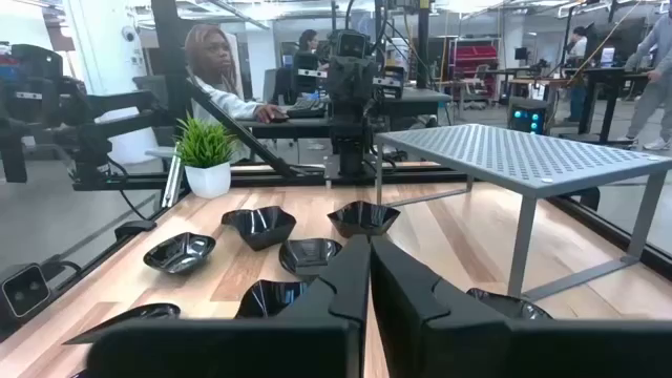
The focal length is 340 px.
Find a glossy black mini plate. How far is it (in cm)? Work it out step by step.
Position in the image: (179, 255)
Edge pixels: (153, 268), (213, 238)
Size in the image = sqrt((213 - 153)^2 + (268 - 238)^2) = 67 px
Real size: about 8.5 cm
Depth = focal length * real size / size in the image = 340 * 8.5 / 67 = 43.1 cm
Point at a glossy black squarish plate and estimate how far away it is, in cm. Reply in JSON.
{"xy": [271, 219], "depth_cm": 54.6}
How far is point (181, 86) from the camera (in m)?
0.688
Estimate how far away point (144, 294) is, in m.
0.398
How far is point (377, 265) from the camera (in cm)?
8.9
